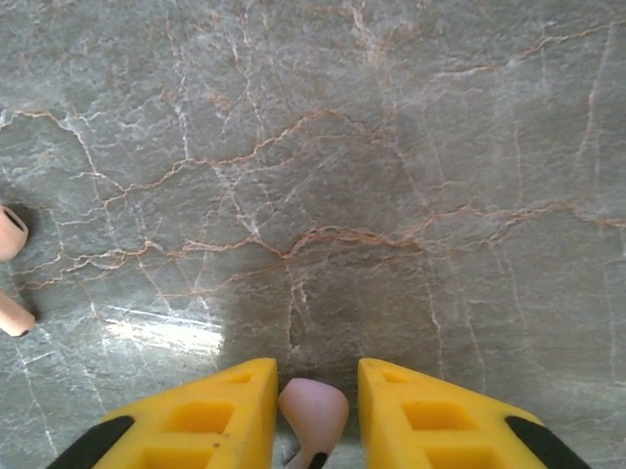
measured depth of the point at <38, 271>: 9.4 centimeters.
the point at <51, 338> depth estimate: 9.7 centimeters.
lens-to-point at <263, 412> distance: 7.5 centimeters.
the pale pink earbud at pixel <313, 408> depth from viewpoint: 8.3 centimeters.
